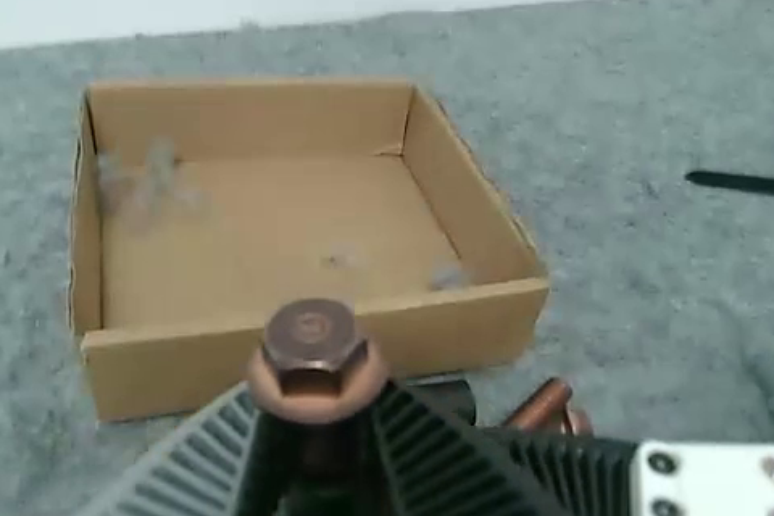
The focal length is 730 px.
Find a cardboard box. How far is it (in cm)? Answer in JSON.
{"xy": [342, 189], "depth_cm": 36.9}
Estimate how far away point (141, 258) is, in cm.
31.4
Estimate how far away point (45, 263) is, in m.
0.29
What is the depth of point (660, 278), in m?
0.35
